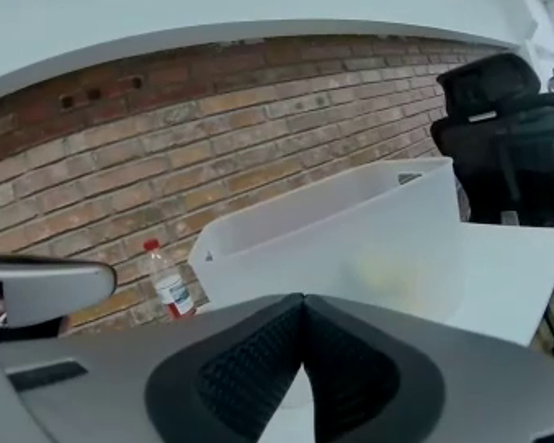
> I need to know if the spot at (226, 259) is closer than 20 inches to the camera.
Yes
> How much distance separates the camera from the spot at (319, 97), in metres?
0.728
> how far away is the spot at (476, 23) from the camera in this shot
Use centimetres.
90.2
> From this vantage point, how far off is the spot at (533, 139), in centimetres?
46.9
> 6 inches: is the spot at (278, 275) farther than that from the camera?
Yes
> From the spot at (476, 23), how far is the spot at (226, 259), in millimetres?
1856
